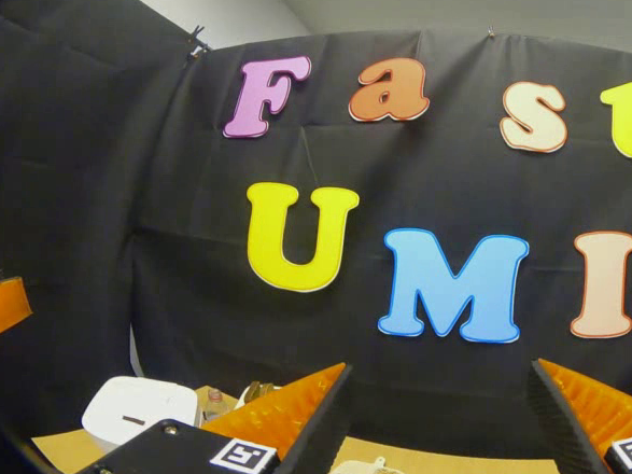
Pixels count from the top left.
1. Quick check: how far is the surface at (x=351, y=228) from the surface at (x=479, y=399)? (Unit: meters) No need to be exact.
0.60 m
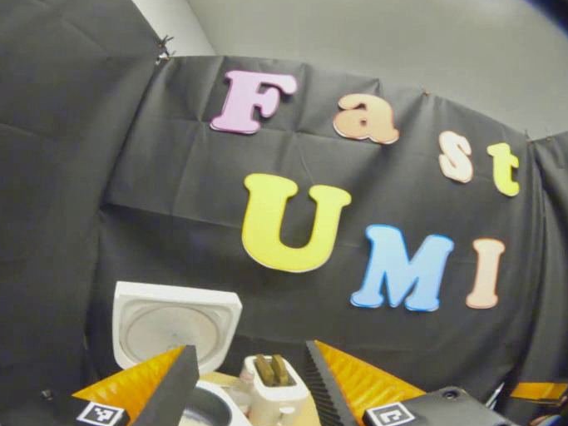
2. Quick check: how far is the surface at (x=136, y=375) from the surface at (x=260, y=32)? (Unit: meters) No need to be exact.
3.10 m
